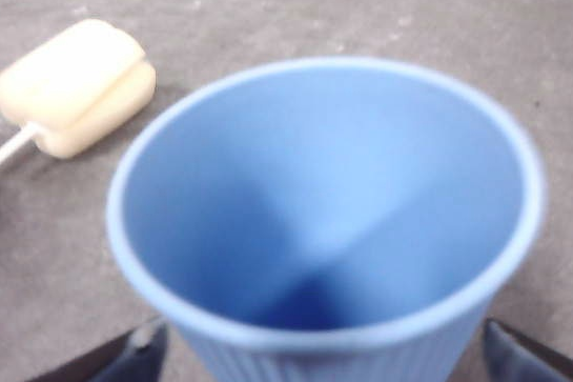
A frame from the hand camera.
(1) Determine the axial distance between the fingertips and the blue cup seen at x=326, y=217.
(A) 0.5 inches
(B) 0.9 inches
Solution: B
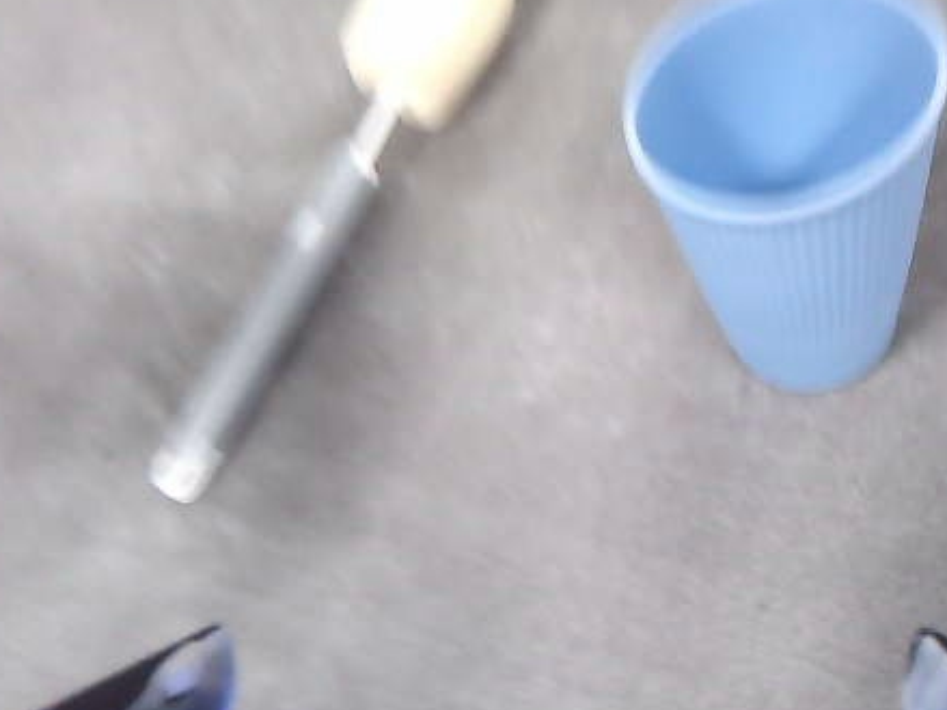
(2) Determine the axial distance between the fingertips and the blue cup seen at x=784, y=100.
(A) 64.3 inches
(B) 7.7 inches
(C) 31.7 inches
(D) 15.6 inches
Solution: B
